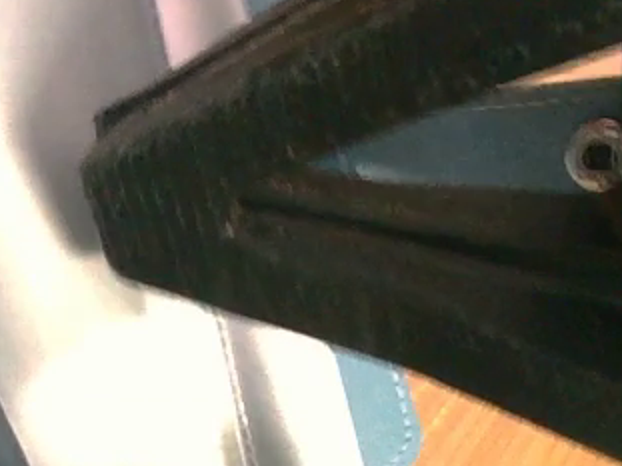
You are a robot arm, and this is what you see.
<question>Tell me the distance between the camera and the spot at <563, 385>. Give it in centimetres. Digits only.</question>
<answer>7</answer>
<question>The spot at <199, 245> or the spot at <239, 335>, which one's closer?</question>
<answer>spot at <199, 245></answer>
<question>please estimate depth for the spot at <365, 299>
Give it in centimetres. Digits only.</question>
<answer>7</answer>
